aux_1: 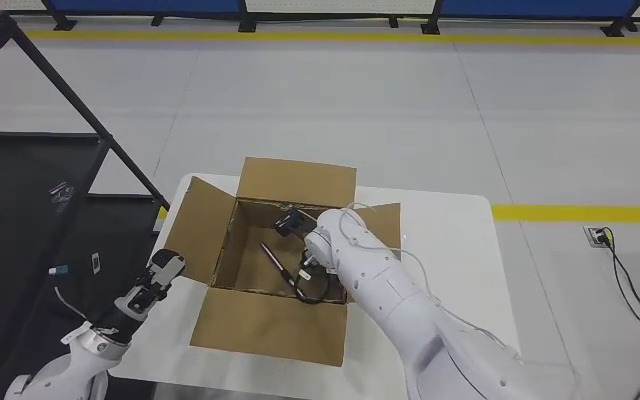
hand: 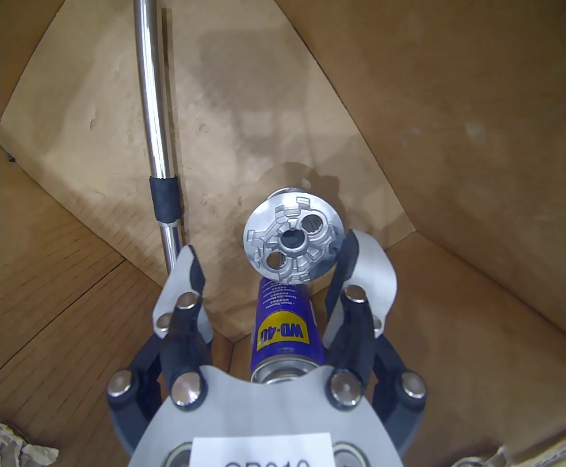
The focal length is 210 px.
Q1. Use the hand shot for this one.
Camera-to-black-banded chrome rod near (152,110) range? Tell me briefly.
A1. Estimated at 13.1 centimeters.

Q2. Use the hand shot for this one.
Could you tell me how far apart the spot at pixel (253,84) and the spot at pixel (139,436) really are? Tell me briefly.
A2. roughly 18.0 centimeters

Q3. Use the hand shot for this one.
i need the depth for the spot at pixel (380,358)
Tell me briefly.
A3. I'd estimate 7.4 centimeters.

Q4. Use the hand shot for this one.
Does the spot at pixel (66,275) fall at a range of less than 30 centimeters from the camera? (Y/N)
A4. Y.

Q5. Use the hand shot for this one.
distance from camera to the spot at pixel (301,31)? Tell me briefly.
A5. Roughly 12.1 centimeters.

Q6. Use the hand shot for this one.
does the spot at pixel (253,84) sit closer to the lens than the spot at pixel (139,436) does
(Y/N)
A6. N.

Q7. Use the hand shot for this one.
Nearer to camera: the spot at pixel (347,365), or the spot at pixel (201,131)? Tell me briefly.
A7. The spot at pixel (347,365), I think.

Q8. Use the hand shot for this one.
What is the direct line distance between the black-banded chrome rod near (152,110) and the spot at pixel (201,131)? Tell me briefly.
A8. Roughly 3.2 centimeters in a straight line.

